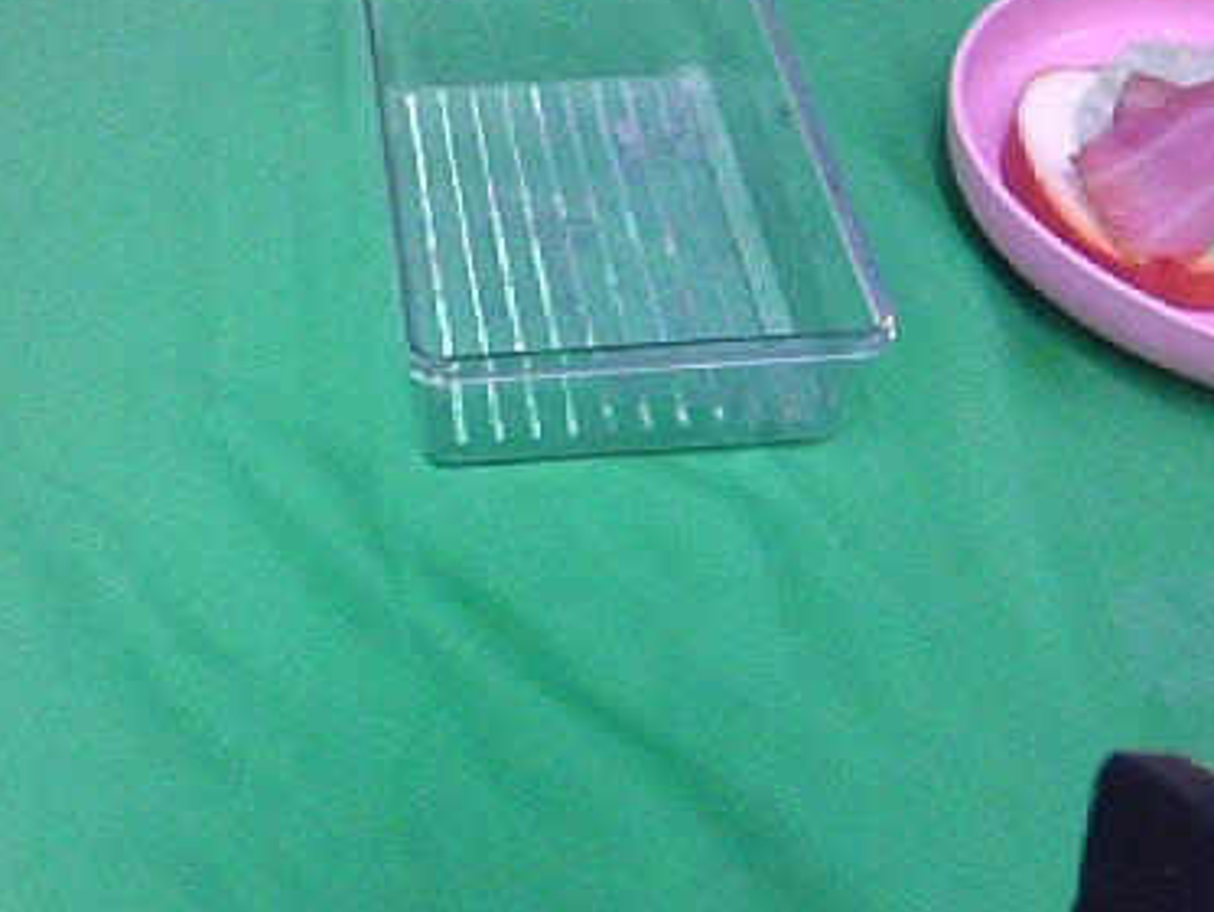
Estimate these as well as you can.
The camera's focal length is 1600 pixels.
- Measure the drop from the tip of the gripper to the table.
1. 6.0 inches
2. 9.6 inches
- 2. 9.6 inches
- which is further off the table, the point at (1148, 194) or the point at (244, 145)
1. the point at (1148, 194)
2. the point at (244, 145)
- 1. the point at (1148, 194)
